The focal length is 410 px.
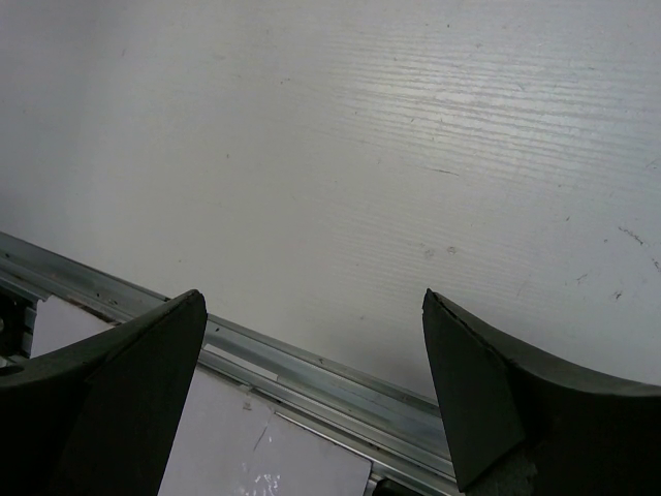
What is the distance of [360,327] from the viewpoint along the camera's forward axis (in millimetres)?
300

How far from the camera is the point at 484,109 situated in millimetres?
256

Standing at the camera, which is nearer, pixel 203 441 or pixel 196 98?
pixel 196 98

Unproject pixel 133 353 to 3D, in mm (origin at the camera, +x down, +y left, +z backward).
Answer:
(23, 46, -95)

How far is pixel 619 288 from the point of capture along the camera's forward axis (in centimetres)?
23.9

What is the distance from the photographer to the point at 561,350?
9.96 inches

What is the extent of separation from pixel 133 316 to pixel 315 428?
0.669 feet

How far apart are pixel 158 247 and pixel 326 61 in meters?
0.21

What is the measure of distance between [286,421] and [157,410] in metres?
0.24

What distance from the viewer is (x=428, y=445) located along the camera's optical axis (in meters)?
0.29

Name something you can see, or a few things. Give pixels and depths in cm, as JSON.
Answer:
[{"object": "metal rail", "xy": [309, 377], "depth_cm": 32.2}]

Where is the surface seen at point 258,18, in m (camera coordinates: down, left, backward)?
(-0.180, 0.055, -0.306)

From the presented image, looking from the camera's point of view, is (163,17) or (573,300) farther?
(163,17)

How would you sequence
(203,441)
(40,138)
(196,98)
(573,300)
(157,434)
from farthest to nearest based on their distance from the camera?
(40,138) → (203,441) → (196,98) → (573,300) → (157,434)

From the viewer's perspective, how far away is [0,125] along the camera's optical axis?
1.392ft

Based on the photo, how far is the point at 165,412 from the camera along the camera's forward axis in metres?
0.11

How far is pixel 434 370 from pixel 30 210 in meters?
0.46

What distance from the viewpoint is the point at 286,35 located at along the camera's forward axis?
0.981 ft
